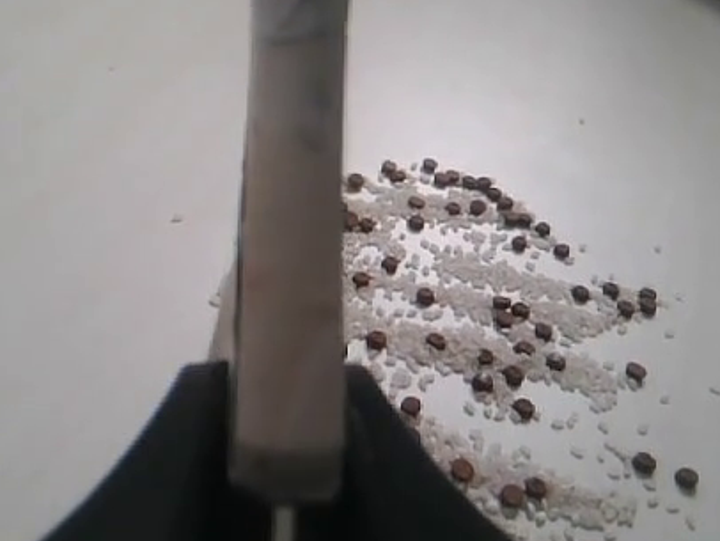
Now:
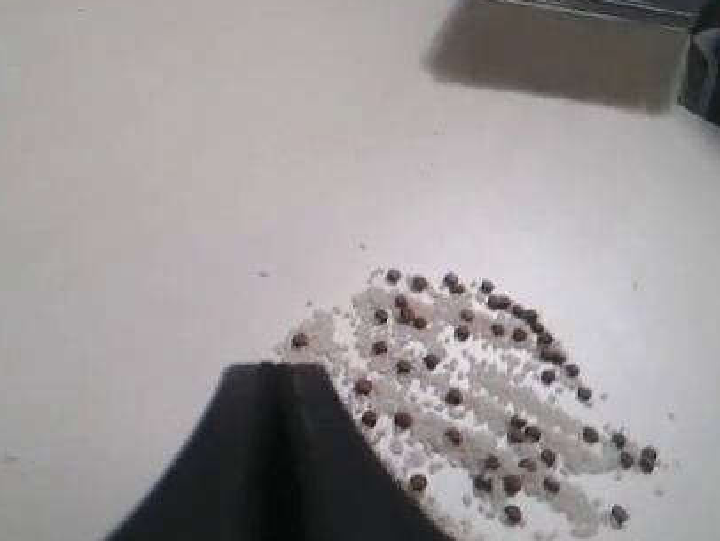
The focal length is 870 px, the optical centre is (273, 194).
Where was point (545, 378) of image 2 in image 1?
[516, 247]
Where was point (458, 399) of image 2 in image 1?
[430, 298]
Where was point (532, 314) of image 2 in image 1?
[486, 182]
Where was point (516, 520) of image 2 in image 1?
[529, 414]
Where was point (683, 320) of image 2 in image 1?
[638, 143]
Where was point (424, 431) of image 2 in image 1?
[402, 346]
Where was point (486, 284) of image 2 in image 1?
[428, 163]
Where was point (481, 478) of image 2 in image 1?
[478, 378]
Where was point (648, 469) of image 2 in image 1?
[650, 313]
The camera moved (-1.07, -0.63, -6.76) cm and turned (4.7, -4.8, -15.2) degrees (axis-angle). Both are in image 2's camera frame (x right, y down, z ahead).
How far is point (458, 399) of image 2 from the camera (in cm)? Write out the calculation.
Match in image 1: (430, 298)
Lens distortion: small
With the camera's turn undone = (430, 298) rotated by (-4.7, 4.8, 15.2) degrees = (465, 422)
Shift in y = 422 - 399 = 23 px
Pixels from centre = 422 - 194 = 228 px
Depth = (focal length * move down - pixels from centre * move ahead) / shift = (870 * (-0.63) - 228 * (-6.76)) / 23 = (-548.1 - (-1541.28)) / 23 = 993.18 / 23 = 43.2 cm
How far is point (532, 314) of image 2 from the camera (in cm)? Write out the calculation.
Match in image 1: (486, 182)
Lens distortion: small
With the camera's turn undone = (486, 182) rotated by (-4.7, 4.8, 15.2) degrees = (551, 321)
Shift in x = 551 - 532 = 19 px
Pixels from centre = 551 - 273 = 278 px
Depth = (focal length * move right - pixels from centre * move ahead) / shift = (870 * (-1.07) - 278 * (-6.76)) / 19 = (-930.9 - (-1879.28)) / 19 = 948.38 / 19 = 49.9 cm
